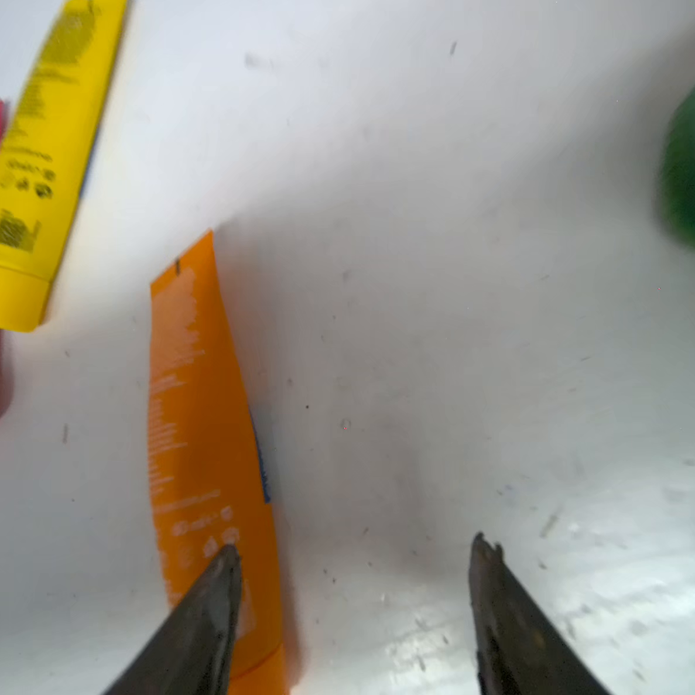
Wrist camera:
Prompt: To crop this photo so the yellow tube at column 29, row 201 is cut out but the orange toothpaste tube at column 208, row 486 stays in, which side should be trimmed: right or left? Answer in JSON.
Response: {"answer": "left"}

Prompt: If your eyes travel up the frame, which of the yellow tube at column 29, row 201 or the orange toothpaste tube at column 208, row 486 is the final one they meet? Answer in JSON.
Response: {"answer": "the yellow tube"}

Prompt: If the robot must leave behind whichever item appears nearer the top of the photo, which of the orange toothpaste tube at column 208, row 486 or the yellow tube at column 29, row 201 does it take? Answer in JSON.
Response: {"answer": "the orange toothpaste tube"}

Prompt: If the robot kept only the left half of the image, would the orange toothpaste tube at column 208, row 486 still be visible? Answer in JSON.
Response: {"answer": "yes"}

